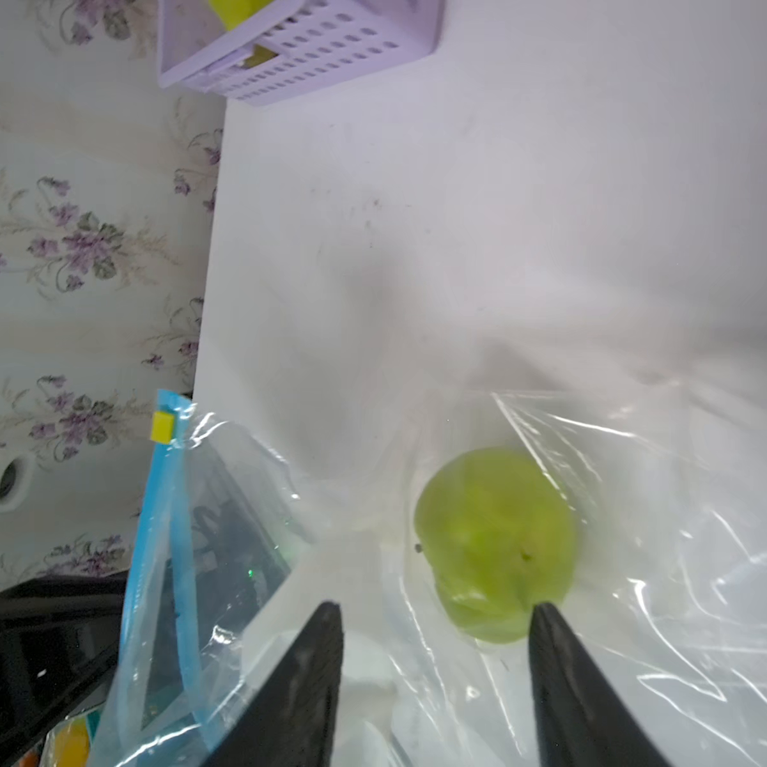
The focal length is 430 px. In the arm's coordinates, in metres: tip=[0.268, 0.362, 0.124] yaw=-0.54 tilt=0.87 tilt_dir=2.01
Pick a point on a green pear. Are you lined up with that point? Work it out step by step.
Green pear: at (506, 581)
Spot straight below the gripper: (625, 509)
Offset right in the image: about -0.024 m
Offset up in the image: about -0.019 m
Image right, in the arm's axes = (cos(yaw), sin(yaw)) = (cos(-0.54), sin(-0.54)) = (0.858, -0.514)
Image up, in the arm's axes = (-sin(yaw), cos(yaw)) = (0.514, 0.858)
Move = offset right * image right + offset up * image up = -0.024 * (0.858, -0.514) + (-0.019) * (0.514, 0.858) = (-0.030, -0.004) m
Target = tip + move = (0.268, 0.362) + (-0.030, -0.004) = (0.238, 0.358) m
Distance to move = sqrt((-0.030)^2 + (-0.004)^2) = 0.030 m
Lined up (within 0.02 m)? 0.030 >= 0.02, so no
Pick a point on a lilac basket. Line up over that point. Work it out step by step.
Lilac basket: at (335, 41)
Spot straight below the gripper: (625, 509)
Offset right in the image: about -0.146 m
Offset up in the image: about 0.227 m
Image right, in the arm's axes = (cos(yaw), sin(yaw)) = (cos(-0.54), sin(-0.54)) = (0.858, -0.514)
Image up, in the arm's axes = (-sin(yaw), cos(yaw)) = (0.514, 0.858)
Move = offset right * image right + offset up * image up = -0.146 * (0.858, -0.514) + 0.227 * (0.514, 0.858) = (-0.009, 0.270) m
Target = tip + move = (0.268, 0.362) + (-0.009, 0.270) = (0.259, 0.632) m
Distance to move = sqrt((-0.009)^2 + 0.270^2) = 0.270 m
Lined up to begin with (within 0.02 m)? 0.270 >= 0.02, so no
